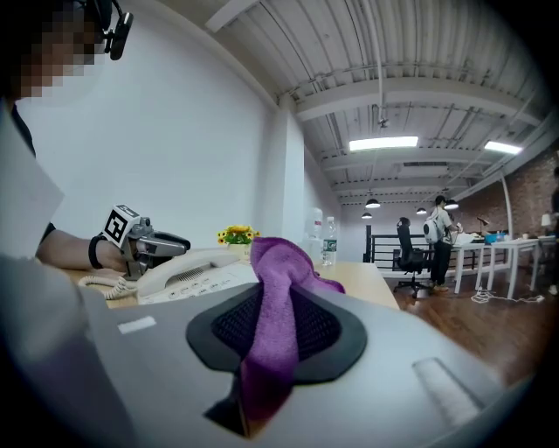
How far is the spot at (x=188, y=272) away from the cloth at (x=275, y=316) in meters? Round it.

0.2 meters

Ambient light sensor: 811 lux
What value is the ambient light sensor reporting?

The ambient light sensor reads 811 lux.

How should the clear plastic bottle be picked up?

Upright, with a gentle grip

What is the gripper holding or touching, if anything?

A purple cloth

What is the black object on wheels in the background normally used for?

It is an office chair, used for sitting at a desk.

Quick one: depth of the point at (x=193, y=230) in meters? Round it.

0.8 meters

